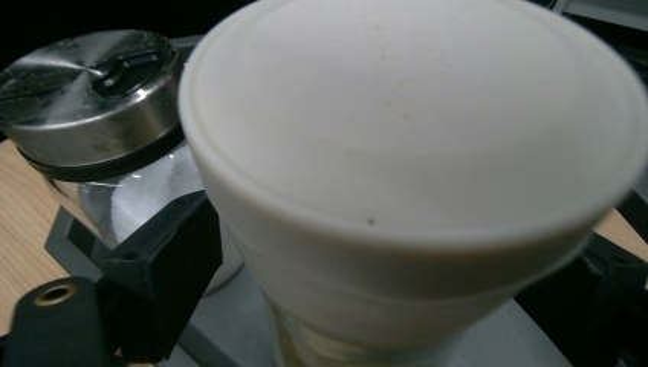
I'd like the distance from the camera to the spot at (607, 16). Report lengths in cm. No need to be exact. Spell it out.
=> one hundred forty-eight centimetres
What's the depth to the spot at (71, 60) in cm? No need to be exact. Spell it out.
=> ten centimetres
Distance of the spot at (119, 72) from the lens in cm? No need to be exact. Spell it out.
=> ten centimetres
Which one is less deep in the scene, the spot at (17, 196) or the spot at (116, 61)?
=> the spot at (116, 61)
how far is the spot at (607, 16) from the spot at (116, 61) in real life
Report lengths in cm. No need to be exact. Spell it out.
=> two hundred five centimetres
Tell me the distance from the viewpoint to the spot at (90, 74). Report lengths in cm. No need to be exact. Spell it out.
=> ten centimetres
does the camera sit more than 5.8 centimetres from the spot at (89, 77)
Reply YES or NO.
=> YES
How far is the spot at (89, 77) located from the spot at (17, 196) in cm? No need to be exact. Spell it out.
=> thirty-six centimetres
